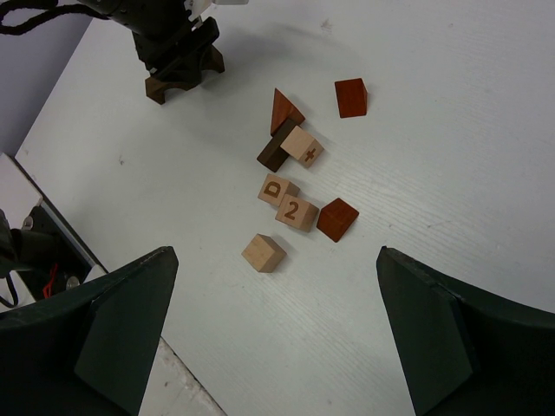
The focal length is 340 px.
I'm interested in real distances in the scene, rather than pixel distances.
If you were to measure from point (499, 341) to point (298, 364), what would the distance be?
314mm

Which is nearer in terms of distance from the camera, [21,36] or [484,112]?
[484,112]

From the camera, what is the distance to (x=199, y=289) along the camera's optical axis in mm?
419

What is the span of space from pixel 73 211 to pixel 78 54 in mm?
316

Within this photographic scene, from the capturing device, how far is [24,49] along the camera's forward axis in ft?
2.078

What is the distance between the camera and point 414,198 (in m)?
0.332

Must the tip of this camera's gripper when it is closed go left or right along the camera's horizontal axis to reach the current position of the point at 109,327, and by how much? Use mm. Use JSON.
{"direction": "left", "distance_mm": 45}

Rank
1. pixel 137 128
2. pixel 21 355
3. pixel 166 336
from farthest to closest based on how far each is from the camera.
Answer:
pixel 137 128 > pixel 166 336 > pixel 21 355

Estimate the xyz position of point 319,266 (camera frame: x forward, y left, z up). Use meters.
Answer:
(0.360, -0.047, -0.063)

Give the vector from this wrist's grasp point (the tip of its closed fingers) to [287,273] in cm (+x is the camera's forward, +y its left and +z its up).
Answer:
(22.5, -1.4, -5.2)

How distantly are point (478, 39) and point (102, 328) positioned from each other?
0.402m

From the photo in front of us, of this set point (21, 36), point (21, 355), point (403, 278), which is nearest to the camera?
point (21, 355)

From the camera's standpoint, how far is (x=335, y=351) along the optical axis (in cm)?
33.6

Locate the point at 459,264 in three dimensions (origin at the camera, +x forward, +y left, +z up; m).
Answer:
(0.304, -0.166, -0.052)

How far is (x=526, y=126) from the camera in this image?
30.3 cm

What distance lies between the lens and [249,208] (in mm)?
411

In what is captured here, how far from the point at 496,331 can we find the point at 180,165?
449mm

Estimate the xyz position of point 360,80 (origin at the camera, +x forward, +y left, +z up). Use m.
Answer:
(0.352, -0.089, 0.131)

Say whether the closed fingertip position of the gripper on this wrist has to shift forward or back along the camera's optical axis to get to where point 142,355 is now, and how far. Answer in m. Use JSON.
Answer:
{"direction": "back", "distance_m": 0.036}

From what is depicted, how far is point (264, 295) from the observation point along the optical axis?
0.380 m

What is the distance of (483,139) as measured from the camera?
316 mm

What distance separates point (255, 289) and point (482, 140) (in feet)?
0.901

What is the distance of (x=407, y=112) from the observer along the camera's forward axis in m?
0.352

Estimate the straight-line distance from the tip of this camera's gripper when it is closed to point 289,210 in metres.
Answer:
0.208

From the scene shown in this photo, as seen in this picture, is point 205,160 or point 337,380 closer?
point 337,380

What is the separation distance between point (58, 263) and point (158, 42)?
38.3cm

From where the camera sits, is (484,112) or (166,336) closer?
(484,112)
